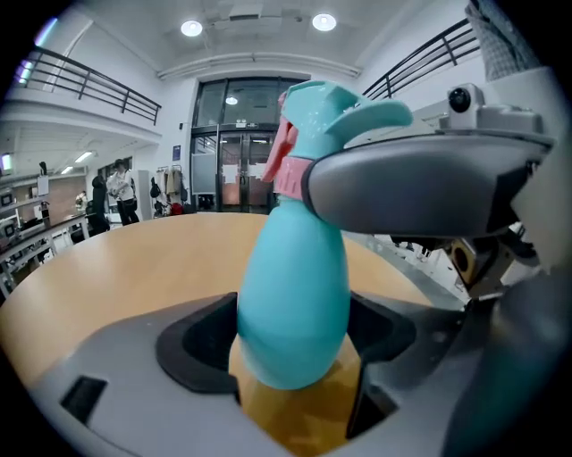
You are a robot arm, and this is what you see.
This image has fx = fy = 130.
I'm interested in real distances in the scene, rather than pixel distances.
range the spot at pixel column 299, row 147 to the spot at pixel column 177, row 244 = 36.7 cm
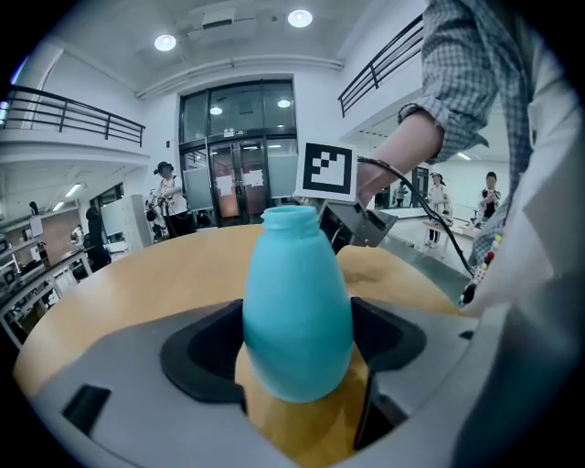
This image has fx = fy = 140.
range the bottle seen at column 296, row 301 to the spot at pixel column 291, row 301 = 0.3 cm
